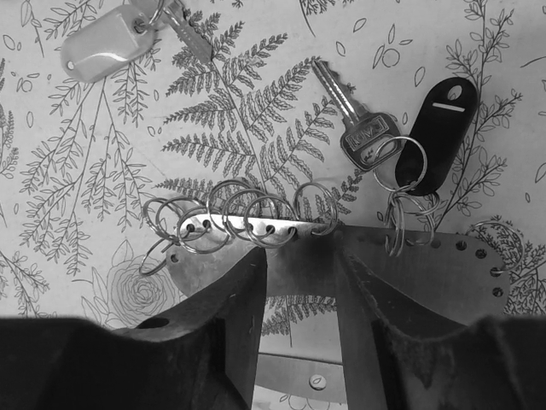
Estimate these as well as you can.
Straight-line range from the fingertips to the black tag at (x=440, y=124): 8 cm.
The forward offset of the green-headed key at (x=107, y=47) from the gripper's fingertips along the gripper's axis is 8 cm.
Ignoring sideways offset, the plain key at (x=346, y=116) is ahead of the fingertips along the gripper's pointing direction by 5 cm.
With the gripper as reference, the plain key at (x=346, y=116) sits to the right.
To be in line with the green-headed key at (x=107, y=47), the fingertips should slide 9 cm left.
